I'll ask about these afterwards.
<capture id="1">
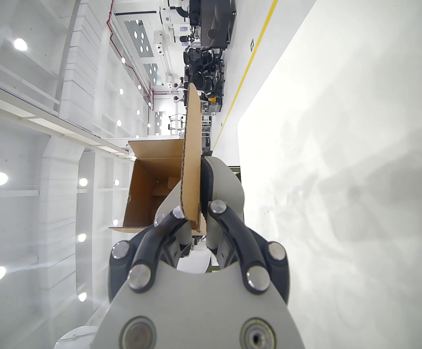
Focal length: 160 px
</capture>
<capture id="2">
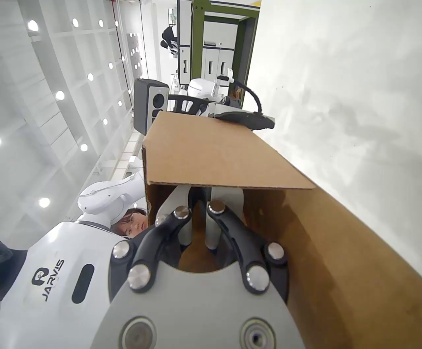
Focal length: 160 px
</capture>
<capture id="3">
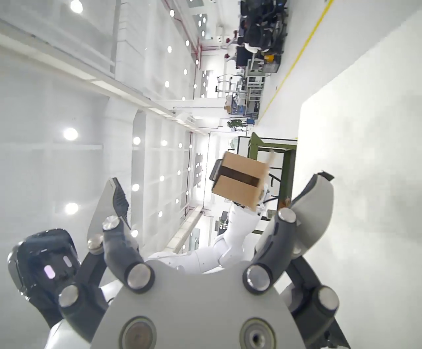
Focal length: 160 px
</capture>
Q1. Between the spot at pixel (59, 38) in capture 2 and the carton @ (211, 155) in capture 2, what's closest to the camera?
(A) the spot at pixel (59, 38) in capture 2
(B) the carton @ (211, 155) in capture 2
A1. (B)

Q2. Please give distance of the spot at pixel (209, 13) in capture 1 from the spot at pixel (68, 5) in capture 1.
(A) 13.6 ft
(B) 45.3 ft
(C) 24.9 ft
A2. (A)

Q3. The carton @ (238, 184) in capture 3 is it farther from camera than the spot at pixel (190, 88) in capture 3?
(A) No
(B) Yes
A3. (A)

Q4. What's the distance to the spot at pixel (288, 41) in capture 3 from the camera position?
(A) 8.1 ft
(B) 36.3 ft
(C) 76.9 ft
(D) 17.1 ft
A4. (A)

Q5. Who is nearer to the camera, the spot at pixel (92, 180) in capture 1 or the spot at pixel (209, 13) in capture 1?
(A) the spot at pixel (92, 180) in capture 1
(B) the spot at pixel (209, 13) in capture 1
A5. (B)

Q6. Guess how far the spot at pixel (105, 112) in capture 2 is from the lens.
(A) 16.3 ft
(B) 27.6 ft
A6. (A)

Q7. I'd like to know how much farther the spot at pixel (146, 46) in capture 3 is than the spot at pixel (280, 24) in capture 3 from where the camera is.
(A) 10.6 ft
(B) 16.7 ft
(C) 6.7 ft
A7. (C)

